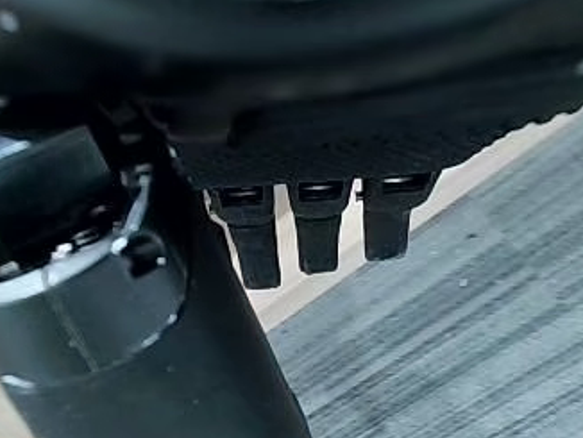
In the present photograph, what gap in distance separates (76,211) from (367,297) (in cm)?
70.5

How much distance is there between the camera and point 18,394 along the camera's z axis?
0.212ft

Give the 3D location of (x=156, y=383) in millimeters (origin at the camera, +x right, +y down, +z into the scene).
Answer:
(-17, 21, 66)

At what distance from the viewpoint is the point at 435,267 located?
0.721 m

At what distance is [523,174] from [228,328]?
71.4cm

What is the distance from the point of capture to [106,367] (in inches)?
2.49

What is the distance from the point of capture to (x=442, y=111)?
0.065 m

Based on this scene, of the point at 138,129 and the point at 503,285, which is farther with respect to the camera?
the point at 503,285

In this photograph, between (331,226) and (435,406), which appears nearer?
(331,226)

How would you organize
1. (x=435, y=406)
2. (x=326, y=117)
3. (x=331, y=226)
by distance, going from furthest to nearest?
(x=435, y=406) → (x=331, y=226) → (x=326, y=117)

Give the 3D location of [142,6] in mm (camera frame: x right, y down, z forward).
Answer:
(-13, -18, 50)

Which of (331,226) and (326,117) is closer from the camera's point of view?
(326,117)

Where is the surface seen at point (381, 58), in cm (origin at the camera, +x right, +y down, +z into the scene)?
(0.8, -1.5, 5.5)

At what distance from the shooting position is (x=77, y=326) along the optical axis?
0.061 m

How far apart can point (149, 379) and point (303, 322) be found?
2.367 ft

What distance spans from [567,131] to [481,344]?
280mm

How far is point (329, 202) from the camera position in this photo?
0.114m

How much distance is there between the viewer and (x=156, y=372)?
66 millimetres

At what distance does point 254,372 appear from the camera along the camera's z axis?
7.7 centimetres

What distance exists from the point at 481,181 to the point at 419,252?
0.381 ft

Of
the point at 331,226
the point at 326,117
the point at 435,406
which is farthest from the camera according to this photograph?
the point at 435,406

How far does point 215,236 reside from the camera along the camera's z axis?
0.253 feet

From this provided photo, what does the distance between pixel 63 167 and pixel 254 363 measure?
1.48 inches
